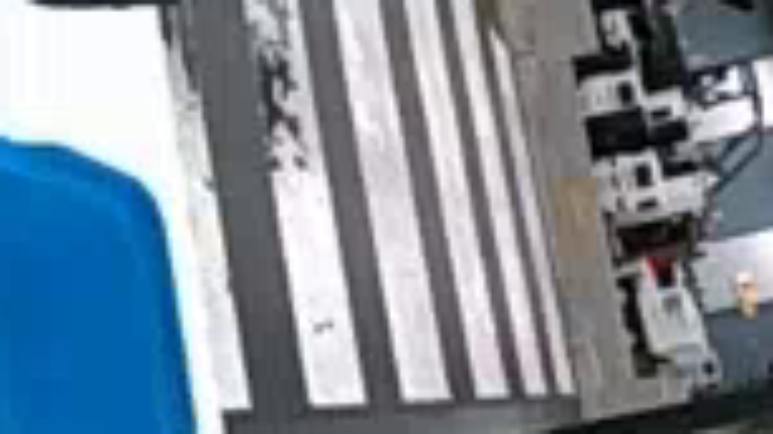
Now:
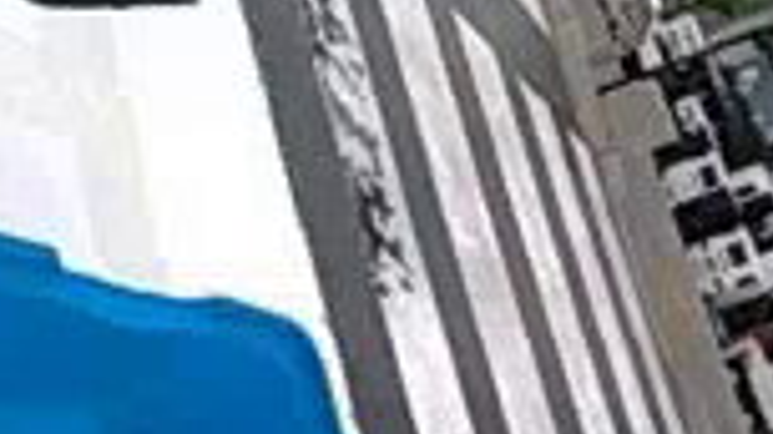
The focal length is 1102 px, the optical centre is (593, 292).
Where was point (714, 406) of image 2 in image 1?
[600, 322]
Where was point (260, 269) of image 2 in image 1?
[109, 122]
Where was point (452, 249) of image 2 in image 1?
[352, 133]
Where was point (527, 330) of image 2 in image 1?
[421, 224]
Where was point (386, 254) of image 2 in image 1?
[283, 129]
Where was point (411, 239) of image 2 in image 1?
[311, 117]
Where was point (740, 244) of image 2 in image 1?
[646, 166]
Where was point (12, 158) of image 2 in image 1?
out of view
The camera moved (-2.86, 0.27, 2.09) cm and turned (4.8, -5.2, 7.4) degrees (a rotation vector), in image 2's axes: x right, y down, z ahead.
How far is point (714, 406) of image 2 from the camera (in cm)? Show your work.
Match in image 1: (600, 322)
Lens distortion: small
With the camera's turn undone = (600, 322) rotated by (-4.8, 5.2, -7.4) degrees = (710, 407)
Parallax in x = 710 - 714 = -4 px, too small to triangulate
Depth ≈ 753.9 cm
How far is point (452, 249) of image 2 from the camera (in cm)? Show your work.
Match in image 1: (352, 133)
Lens distortion: small
With the camera's turn undone = (352, 133) rotated by (-4.8, 5.2, -7.4) degrees = (444, 253)
Parallax in x = 444 - 452 = -8 px, too small to triangulate
Depth ≈ 349.9 cm
